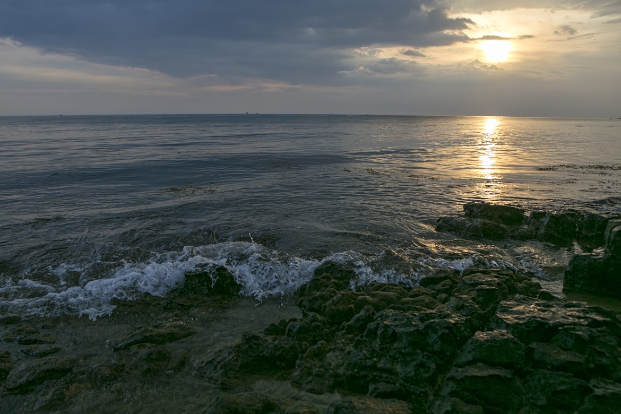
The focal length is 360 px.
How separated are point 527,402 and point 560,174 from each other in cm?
2833

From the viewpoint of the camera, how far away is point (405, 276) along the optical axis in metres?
10.4

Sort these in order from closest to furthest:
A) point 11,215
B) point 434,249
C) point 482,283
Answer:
point 482,283 < point 434,249 < point 11,215

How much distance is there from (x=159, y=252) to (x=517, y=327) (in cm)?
1111

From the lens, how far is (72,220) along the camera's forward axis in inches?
647

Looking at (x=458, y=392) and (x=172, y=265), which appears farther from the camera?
(x=172, y=265)

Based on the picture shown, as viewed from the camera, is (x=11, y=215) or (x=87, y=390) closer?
(x=87, y=390)

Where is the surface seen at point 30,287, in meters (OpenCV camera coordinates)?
(-7.88, 2.26, 10.02)

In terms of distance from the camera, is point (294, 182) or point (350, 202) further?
point (294, 182)

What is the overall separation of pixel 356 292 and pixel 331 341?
5.59ft

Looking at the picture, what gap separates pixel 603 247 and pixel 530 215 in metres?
5.03

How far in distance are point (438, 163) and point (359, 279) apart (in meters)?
28.4

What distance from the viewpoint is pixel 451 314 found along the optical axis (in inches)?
261

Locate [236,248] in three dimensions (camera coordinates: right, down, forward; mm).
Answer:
(-2584, 1446, 12500)

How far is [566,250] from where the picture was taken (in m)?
12.4

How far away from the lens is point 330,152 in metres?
45.1

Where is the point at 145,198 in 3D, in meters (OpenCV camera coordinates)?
(-9.79, -0.49, 21.06)

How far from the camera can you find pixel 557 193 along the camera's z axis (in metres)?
20.8

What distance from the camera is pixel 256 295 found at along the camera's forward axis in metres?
9.62

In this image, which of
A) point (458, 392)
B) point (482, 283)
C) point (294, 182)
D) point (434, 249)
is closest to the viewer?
point (458, 392)

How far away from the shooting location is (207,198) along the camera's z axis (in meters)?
20.8

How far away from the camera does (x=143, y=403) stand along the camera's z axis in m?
5.64

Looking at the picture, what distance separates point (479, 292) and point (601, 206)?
1417 centimetres
